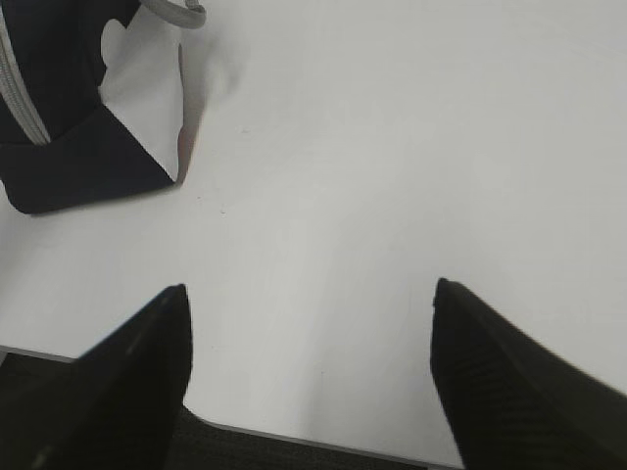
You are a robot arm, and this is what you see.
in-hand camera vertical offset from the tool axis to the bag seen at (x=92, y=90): Up: 12mm
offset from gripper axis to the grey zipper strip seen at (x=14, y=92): Left: 183mm, up: 19mm
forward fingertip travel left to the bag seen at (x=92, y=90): 263mm
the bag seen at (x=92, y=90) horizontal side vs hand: Left
